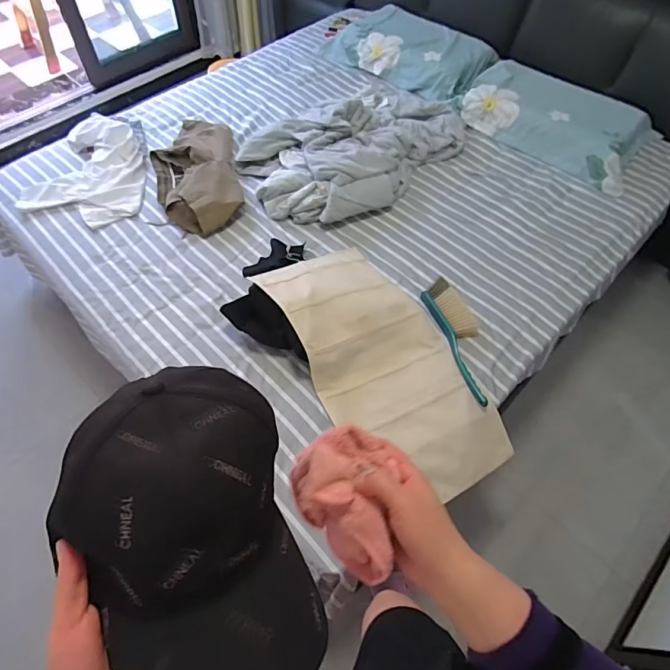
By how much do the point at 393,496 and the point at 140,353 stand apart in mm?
950

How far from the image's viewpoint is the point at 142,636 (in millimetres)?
265

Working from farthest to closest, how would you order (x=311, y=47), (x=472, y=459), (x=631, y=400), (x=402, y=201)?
(x=311, y=47) > (x=631, y=400) > (x=402, y=201) > (x=472, y=459)

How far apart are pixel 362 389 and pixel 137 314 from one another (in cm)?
65.3

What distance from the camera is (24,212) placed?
137.7 cm

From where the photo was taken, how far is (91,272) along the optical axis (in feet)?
4.079

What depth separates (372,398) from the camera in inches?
41.76

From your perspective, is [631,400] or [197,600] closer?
[197,600]

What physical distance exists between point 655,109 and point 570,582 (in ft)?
5.956

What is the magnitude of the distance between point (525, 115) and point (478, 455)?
4.521 feet

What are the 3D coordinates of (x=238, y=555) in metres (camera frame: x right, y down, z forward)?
(-0.064, 0.146, 0.280)

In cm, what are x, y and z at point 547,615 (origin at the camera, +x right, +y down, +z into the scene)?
(16.3, 21.7, 33.9)

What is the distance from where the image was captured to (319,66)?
2034 mm

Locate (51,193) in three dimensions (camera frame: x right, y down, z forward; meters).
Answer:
(-0.945, -0.469, 1.408)

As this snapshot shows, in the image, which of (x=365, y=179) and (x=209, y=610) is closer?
(x=209, y=610)

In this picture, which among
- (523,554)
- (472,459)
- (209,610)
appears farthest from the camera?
(523,554)

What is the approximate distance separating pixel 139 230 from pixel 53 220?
28.4 centimetres

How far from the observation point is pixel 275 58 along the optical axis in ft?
6.701

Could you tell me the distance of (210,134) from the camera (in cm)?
160.4

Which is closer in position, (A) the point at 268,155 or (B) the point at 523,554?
(B) the point at 523,554

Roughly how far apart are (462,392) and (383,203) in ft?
2.352

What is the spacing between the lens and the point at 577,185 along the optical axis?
1537mm

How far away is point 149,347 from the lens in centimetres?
112.3
